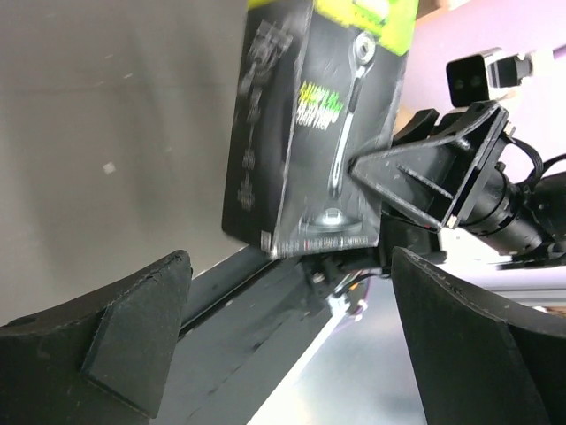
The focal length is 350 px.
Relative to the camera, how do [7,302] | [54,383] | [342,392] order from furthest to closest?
[342,392] > [7,302] > [54,383]

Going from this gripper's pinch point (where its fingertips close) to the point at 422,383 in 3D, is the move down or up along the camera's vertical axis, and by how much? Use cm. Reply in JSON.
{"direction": "down", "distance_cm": 3.7}

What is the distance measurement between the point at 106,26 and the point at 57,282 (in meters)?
0.220

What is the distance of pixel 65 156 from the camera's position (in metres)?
0.257

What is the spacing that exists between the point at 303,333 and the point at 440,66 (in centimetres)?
54.5

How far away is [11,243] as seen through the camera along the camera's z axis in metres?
0.223

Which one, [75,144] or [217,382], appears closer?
[75,144]

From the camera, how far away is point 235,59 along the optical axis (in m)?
0.425

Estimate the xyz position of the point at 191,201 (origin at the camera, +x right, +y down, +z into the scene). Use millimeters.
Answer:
(-95, -11, 340)

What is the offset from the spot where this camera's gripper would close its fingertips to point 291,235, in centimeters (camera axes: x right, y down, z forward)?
(0.1, -0.7, 4.8)

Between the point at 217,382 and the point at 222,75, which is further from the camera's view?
the point at 222,75

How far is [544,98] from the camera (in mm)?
574

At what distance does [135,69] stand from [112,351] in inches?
11.75

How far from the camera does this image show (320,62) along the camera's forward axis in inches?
7.23

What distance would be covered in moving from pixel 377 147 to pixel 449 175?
2.51 inches

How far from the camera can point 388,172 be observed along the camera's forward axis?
23.5 cm

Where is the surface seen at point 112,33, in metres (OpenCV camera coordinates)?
(-0.155, -0.159, 0.302)

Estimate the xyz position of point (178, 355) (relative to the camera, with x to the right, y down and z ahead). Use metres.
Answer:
(-0.095, 0.124, 0.298)

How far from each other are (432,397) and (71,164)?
27.5 cm

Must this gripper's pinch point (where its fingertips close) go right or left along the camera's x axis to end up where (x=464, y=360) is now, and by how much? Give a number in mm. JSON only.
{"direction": "right", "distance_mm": 43}

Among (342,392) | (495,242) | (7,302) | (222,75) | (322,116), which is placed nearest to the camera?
(322,116)

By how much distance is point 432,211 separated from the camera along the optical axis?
248 mm

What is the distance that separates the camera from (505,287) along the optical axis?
63.0 centimetres

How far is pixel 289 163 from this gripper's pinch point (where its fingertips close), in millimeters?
58

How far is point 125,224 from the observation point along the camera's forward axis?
0.931ft

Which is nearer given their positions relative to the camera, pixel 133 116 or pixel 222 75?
pixel 133 116

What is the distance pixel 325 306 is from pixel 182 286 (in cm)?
36.5
